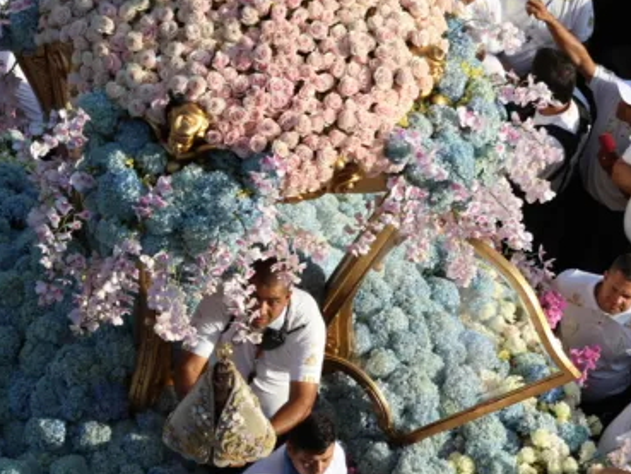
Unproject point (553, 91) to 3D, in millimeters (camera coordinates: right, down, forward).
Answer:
(1265, -774, 12303)

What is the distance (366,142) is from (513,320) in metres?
2.31

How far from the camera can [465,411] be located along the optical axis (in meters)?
11.3

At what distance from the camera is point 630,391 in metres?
12.3

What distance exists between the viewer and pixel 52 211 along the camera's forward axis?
33.0ft

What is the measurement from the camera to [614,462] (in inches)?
444

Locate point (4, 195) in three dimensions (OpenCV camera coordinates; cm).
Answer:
(-164, -22, 1208)

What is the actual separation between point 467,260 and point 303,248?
0.85 metres

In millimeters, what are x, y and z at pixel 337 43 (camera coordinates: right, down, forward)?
(97, -843, 10053)

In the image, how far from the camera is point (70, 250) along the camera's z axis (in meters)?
10.3

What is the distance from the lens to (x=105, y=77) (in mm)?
10052

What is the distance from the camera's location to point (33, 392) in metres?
11.1

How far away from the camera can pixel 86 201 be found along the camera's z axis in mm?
10008

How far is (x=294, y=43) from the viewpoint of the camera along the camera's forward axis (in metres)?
9.99
